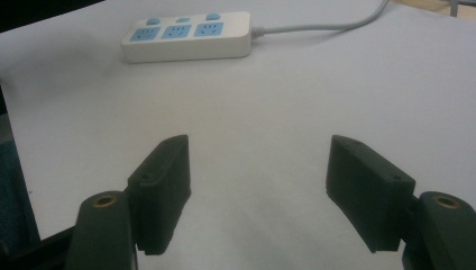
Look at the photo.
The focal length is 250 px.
Q1. What's the span of the power strip along its longest direction? Reply in plain English.
A1. Best guess, 16.2 cm.

